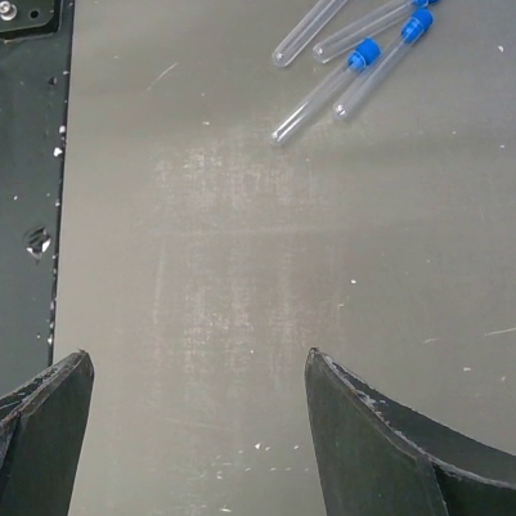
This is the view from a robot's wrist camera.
Prompt: If the camera pans left, does the blue-capped test tube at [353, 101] leave the frame later or earlier than whatever is at the centre right now?
a. earlier
b. later
Response: a. earlier

Prompt: Which half of the frame is the worse place to drop a tool that must not touch the blue cap at [367, 53], left or right?
a. left
b. right
Response: b. right

